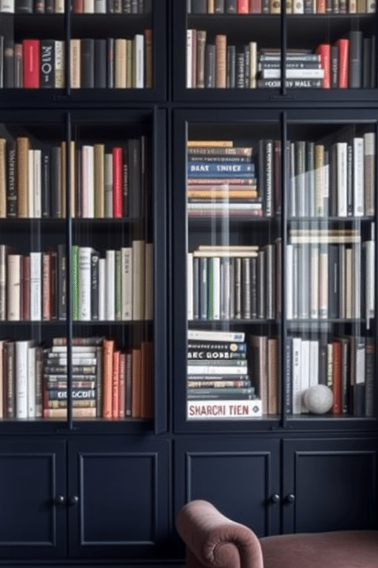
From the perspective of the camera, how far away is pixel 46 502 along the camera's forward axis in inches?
144

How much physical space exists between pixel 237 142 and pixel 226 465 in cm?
129

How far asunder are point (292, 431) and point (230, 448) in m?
0.26

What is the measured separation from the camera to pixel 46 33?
3.69 meters

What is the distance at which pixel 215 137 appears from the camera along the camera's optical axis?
146 inches

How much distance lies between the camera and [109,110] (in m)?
3.67

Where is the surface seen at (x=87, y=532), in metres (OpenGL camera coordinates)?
(-0.41, -0.99, -3.67)

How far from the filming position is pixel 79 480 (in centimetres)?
367

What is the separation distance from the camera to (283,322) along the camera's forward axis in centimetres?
368

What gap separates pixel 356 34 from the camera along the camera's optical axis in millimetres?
3746

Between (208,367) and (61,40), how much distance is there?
1423 millimetres

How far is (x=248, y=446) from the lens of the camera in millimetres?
3674

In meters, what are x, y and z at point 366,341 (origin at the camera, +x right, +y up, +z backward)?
(0.71, -0.23, -3.73)

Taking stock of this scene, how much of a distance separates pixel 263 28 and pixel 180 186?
2.35 feet

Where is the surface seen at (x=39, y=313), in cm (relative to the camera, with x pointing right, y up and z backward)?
(-60, -12, -369)

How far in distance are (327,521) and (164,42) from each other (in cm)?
202

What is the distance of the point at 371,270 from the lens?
147 inches

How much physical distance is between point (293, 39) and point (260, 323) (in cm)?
114
